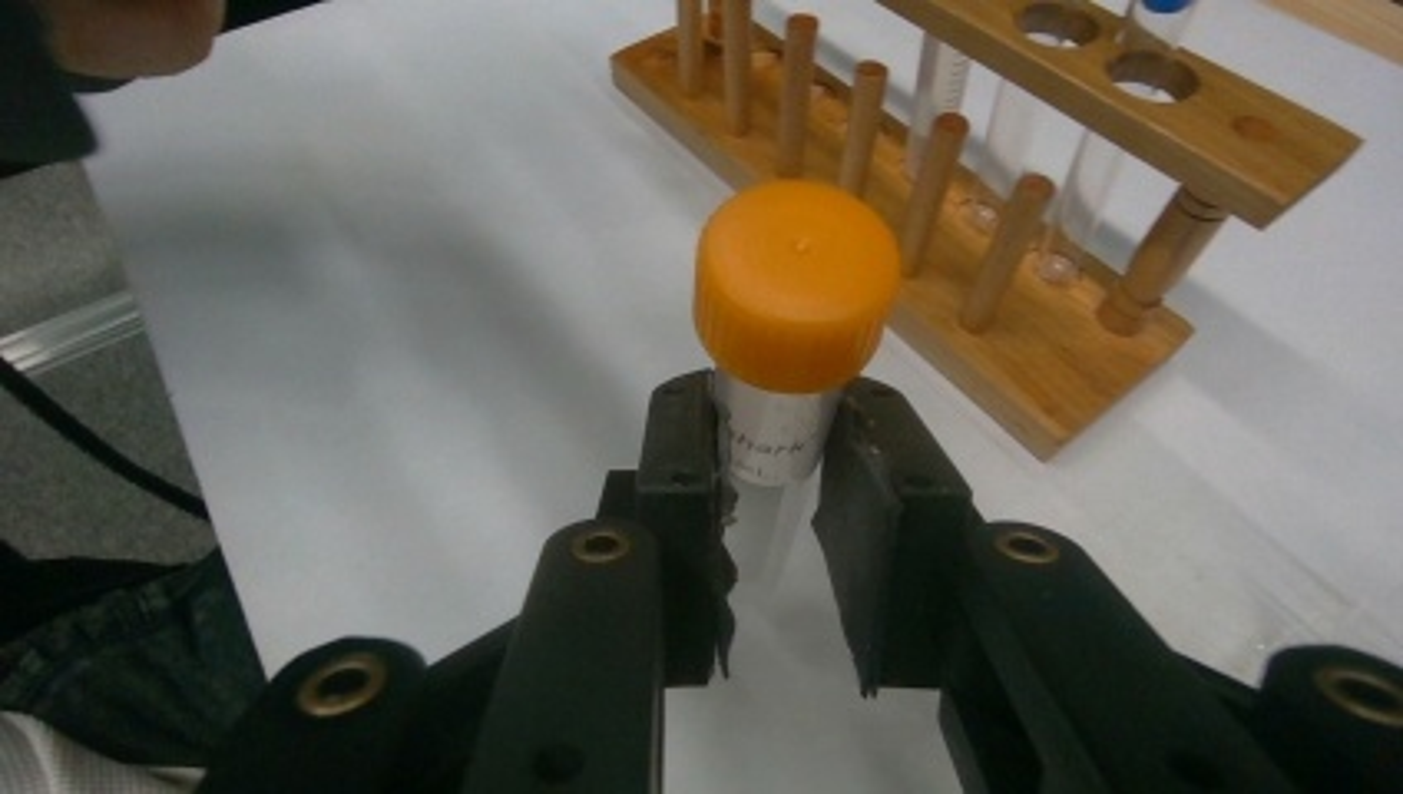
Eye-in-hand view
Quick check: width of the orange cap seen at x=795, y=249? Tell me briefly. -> Close to 1.6cm.
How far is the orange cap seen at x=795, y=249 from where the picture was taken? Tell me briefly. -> Roughly 5.9cm.
